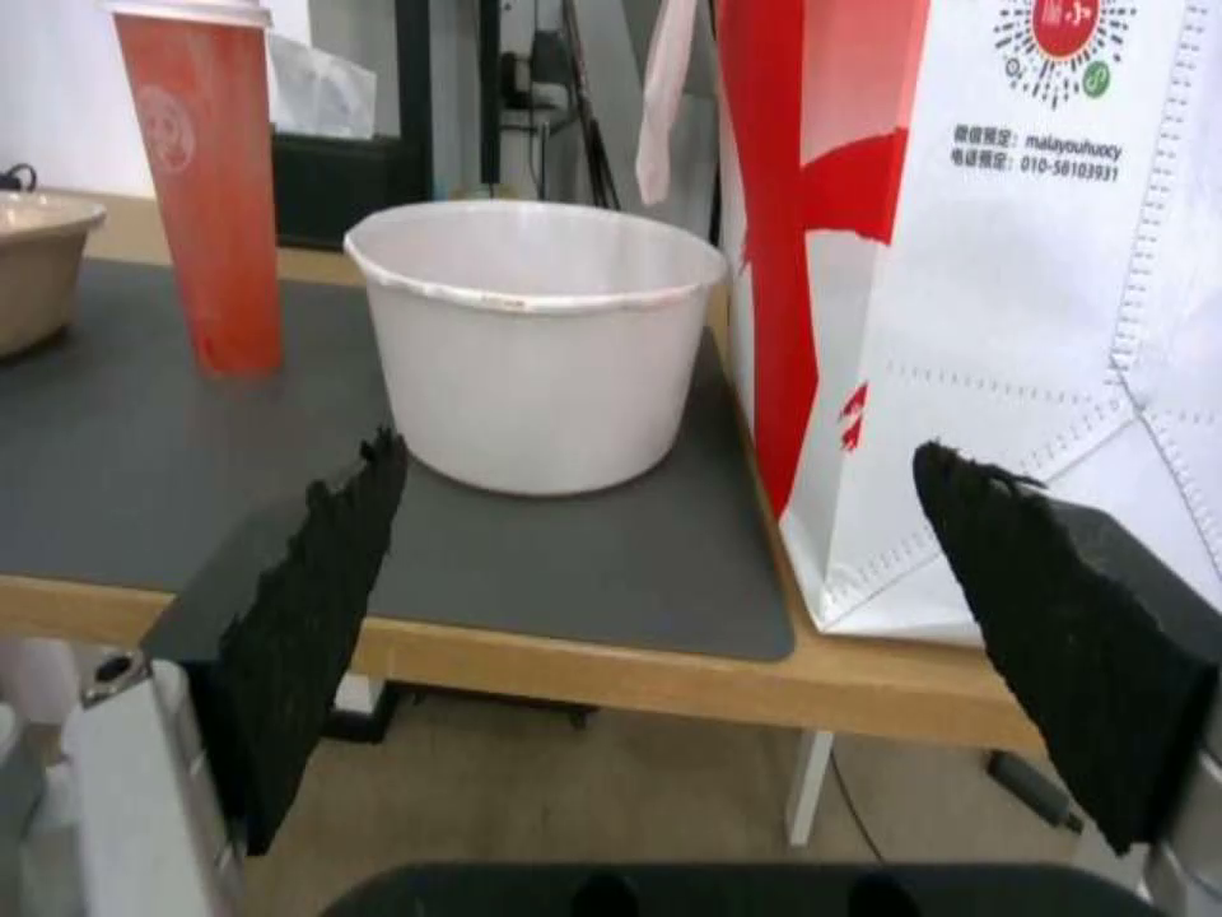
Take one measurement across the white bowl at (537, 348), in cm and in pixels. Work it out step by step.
Real size ≈ 17.9 cm
Opposite edges: (377, 338), (693, 359)
Apparent size = √((693 − 377)² + (359 − 338)²) = 317 px
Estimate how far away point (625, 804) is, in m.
1.16
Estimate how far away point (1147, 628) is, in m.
0.08
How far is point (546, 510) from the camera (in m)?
0.35
